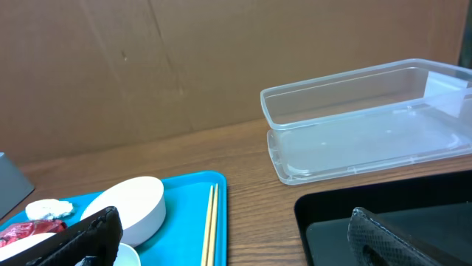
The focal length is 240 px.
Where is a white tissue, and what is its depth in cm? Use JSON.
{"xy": [49, 209], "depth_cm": 41.7}
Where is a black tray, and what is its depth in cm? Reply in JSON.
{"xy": [435, 196], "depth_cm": 28.3}
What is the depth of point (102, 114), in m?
0.634
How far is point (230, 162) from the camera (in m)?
0.481
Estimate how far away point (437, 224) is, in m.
0.265
